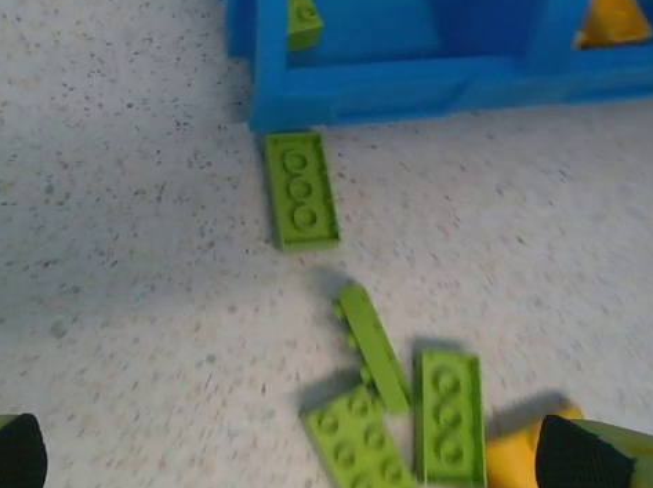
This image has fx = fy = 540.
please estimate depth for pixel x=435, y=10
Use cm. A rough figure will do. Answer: About 35 centimeters.
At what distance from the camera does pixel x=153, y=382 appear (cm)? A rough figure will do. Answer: Close to 25 centimeters.
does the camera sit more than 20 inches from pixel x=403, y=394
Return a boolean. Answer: false
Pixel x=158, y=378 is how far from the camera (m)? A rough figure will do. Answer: It's roughly 0.25 meters from the lens.
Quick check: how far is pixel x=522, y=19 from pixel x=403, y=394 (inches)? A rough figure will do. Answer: Best guess: 8 inches.
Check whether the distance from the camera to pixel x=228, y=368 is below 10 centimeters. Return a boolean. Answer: false
